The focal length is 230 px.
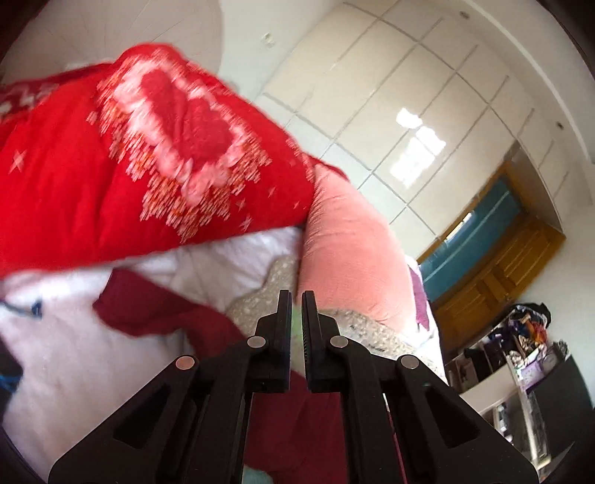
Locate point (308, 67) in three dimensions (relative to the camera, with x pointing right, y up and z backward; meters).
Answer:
(0.120, 1.445, -1.475)

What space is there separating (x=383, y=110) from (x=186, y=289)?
1910 millimetres

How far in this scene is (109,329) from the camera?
174 mm

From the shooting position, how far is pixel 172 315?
9.45 inches

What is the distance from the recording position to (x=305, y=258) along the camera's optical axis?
0.487m

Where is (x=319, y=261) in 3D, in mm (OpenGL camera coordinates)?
(52, -34, -459)

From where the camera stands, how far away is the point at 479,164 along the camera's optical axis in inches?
60.32

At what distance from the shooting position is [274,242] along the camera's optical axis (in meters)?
0.499

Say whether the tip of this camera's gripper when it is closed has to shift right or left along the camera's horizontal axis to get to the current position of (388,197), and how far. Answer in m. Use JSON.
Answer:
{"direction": "right", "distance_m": 0.800}

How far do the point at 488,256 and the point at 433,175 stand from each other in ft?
5.529

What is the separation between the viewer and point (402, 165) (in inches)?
66.51

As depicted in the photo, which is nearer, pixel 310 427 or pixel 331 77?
pixel 310 427

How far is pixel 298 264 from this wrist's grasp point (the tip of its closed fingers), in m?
0.352

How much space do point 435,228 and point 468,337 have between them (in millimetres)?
1328

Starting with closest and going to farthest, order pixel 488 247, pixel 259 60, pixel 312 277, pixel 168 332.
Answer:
pixel 168 332 → pixel 312 277 → pixel 259 60 → pixel 488 247

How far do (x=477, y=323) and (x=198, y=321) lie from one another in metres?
2.797

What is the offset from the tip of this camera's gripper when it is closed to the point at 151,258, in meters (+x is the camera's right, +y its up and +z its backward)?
(-0.189, 0.016, -0.133)

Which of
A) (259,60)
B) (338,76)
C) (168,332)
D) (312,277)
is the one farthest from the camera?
(338,76)

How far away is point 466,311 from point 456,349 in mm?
516

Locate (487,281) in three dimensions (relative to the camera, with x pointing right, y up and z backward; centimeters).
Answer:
(238.7, -45.5, -205.7)

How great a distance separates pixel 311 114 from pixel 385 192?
2.939ft

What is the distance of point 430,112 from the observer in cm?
145.6

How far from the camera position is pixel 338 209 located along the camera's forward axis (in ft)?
1.744

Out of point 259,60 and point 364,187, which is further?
point 364,187

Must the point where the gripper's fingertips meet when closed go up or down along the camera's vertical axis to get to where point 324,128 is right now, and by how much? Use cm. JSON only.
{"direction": "up", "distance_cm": 97.4}

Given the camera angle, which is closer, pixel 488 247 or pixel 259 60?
pixel 259 60

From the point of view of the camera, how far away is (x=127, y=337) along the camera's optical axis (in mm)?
185
